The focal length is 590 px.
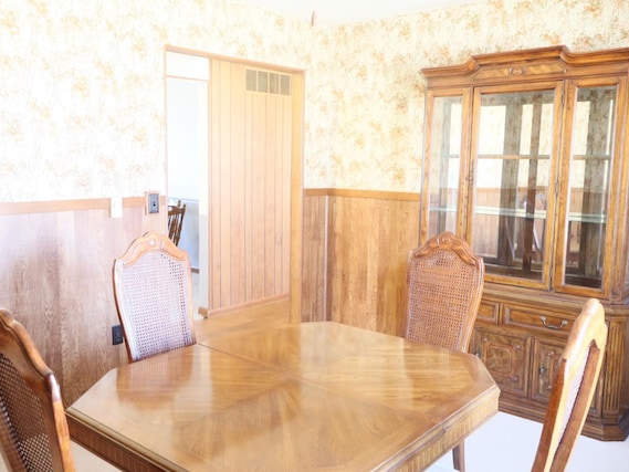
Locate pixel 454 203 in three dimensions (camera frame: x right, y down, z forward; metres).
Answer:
(0.86, -0.20, 3.63)

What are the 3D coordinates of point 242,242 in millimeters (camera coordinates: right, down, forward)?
(-563, 52, 4586)

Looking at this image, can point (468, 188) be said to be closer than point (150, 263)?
No

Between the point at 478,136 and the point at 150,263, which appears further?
the point at 478,136

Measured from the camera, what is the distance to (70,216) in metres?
3.07

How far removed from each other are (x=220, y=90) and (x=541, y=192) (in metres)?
2.33

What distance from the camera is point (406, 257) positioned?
4.22 metres

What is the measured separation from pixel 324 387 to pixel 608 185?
2064 millimetres

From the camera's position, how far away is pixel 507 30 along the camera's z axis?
366 centimetres

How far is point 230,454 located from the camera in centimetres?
139

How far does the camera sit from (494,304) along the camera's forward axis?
343cm

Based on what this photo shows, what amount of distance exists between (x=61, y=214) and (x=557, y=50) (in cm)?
273

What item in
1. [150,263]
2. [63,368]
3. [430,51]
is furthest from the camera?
[430,51]

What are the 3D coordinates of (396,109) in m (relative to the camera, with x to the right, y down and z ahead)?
(0.59, -0.90, 4.22)

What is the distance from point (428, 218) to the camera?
3.74 meters

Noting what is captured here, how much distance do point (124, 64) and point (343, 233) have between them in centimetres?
211

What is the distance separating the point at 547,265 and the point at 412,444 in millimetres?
2097

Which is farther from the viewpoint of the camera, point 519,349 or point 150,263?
point 519,349

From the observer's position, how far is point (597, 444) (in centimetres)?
307

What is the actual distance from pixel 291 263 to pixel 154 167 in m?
1.53

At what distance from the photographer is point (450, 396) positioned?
1.80m

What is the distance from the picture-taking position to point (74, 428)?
1623mm

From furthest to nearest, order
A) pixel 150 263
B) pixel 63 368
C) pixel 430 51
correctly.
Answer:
pixel 430 51
pixel 63 368
pixel 150 263
